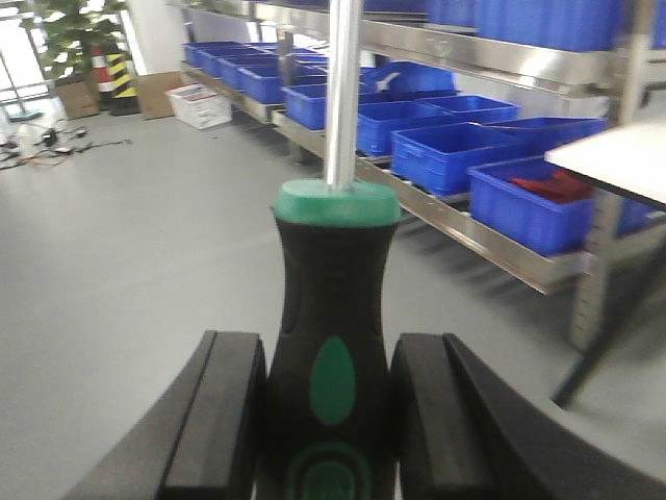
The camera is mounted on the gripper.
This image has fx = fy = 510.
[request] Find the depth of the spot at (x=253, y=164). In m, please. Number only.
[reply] 3.18
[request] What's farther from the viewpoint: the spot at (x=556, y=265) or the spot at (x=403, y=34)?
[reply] spot at (x=403, y=34)
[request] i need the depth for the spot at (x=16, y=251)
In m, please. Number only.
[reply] 2.45
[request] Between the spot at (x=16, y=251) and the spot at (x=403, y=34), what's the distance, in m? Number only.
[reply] 2.03
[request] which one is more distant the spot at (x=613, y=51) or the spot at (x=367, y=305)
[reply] spot at (x=613, y=51)
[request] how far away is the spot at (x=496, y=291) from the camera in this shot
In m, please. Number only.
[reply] 1.86
